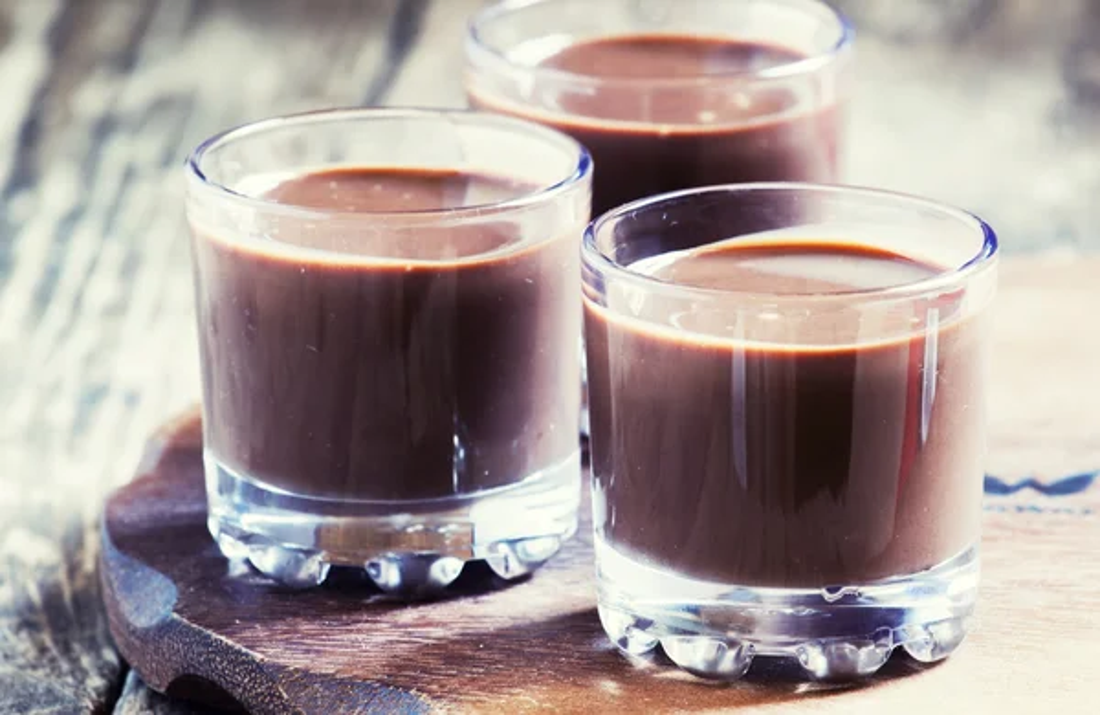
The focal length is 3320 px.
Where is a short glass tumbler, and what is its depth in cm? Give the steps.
Position in the image: (789, 426)
Edge pixels: (785, 657), (789, 184)
Size in pixels = sqrt((789 - 785)**2 + (657 - 184)**2) = 473 px
Real size ~ 8.3 cm
Distance from the camera = focal length * real size / size in pixels = 3320 * 8.3 / 473 = 58.3 cm
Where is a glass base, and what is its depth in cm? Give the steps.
Position in the image: (783, 620)
Edge pixels: (600, 616), (967, 620)
Size in pixels = sqrt((967 - 600)**2 + (620 - 616)**2) = 367 px
Real size ~ 6.4 cm
Distance from the camera = focal length * real size / size in pixels = 3320 * 6.4 / 367 = 57.9 cm
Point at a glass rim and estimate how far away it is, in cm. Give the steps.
Position in the image: (798, 296)
Edge pixels: (582, 244), (996, 248)
Size in pixels = sqrt((996 - 582)**2 + (248 - 244)**2) = 414 px
Real size ~ 7.2 cm
Distance from the camera = focal length * real size / size in pixels = 3320 * 7.2 / 414 = 57.7 cm
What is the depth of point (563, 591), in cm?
62.6
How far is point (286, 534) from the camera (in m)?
0.626
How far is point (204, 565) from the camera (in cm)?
64.3
